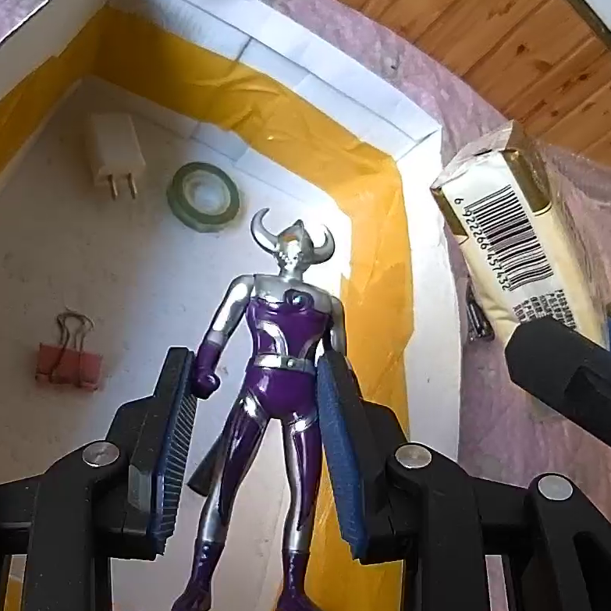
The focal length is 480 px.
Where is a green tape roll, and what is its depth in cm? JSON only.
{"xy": [204, 197], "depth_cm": 31.3}
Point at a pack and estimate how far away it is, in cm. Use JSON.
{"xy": [509, 245], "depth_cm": 10.1}
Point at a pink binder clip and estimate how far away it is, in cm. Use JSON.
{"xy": [68, 358], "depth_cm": 22.0}
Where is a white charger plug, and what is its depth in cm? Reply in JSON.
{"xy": [115, 155], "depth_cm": 27.8}
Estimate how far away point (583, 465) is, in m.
0.40
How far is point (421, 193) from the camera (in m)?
0.27
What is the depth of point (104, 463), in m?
0.08
